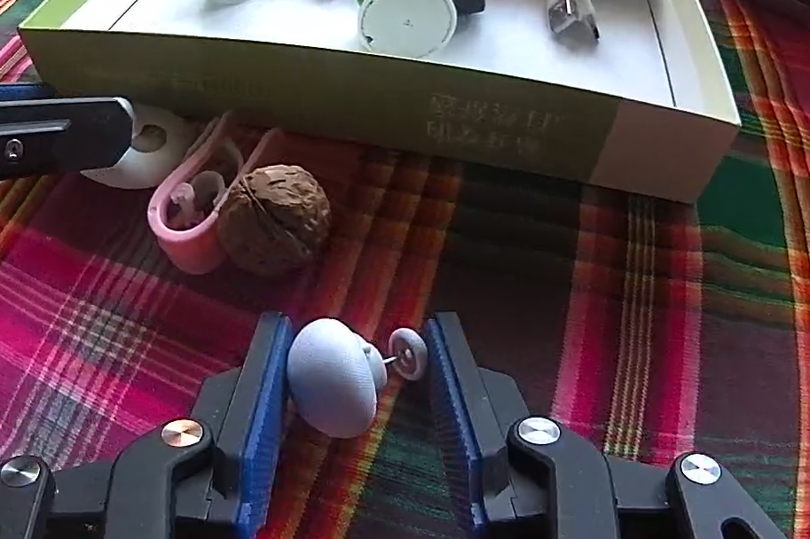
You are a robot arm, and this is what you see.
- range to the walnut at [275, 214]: 12 cm
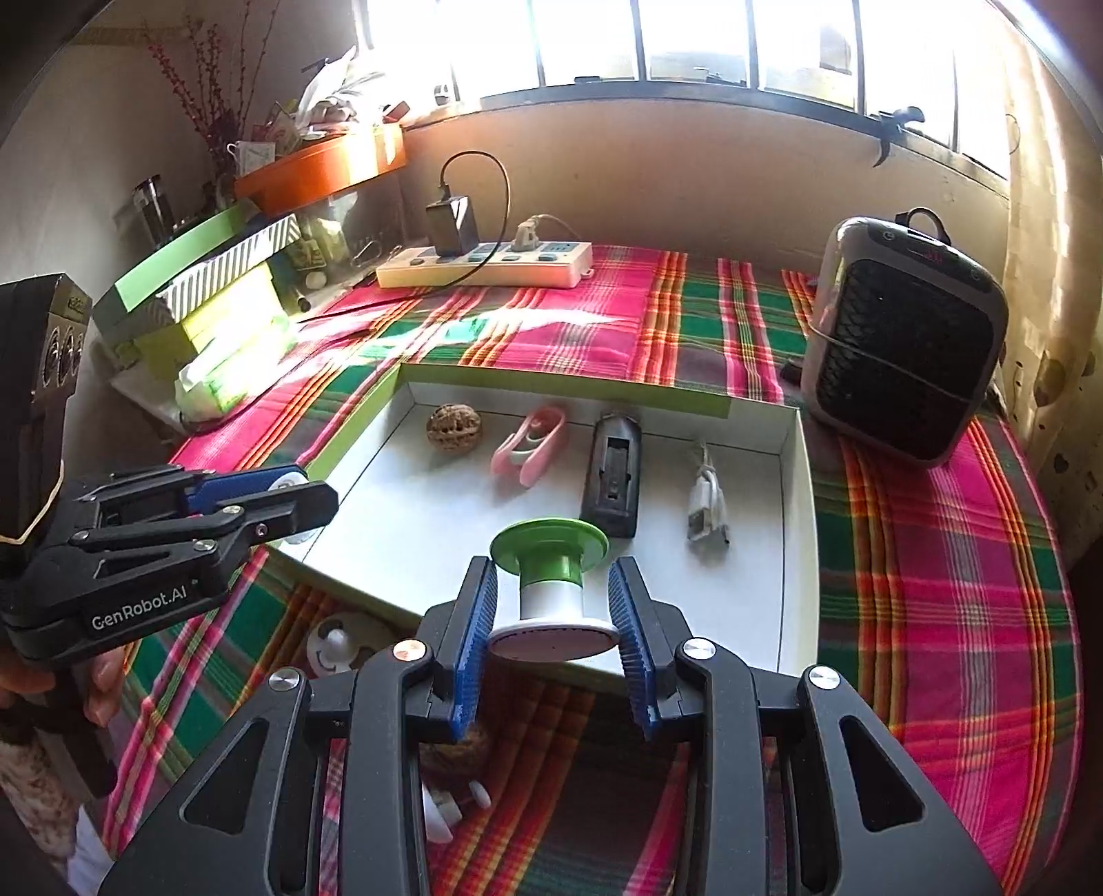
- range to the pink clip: 23 cm
